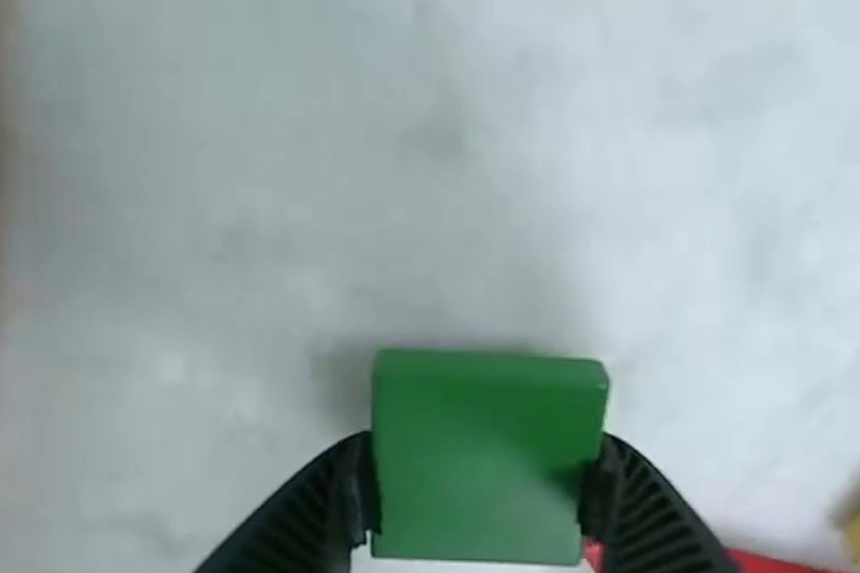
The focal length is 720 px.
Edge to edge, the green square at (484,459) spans 3.6 centimetres.
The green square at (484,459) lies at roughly 11.8 centimetres from the camera.
